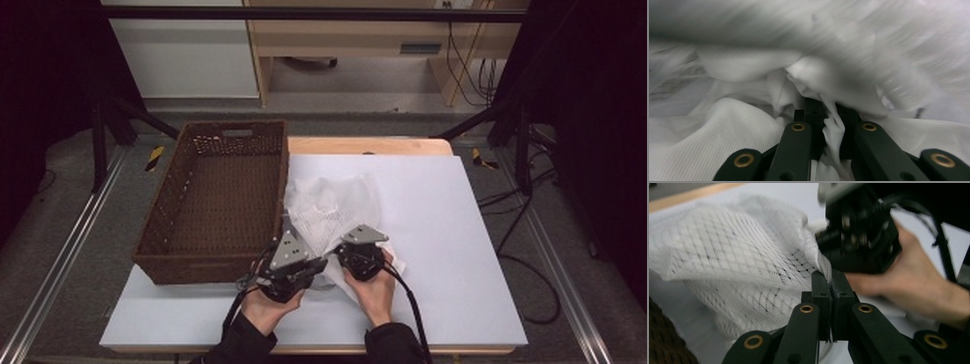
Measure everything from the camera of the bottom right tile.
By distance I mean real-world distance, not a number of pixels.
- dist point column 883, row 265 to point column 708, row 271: 13 centimetres
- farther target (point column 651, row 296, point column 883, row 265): point column 651, row 296
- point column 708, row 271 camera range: 10 centimetres
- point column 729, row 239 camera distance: 11 centimetres
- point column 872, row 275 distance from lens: 15 centimetres
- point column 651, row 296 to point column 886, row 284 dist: 27 centimetres
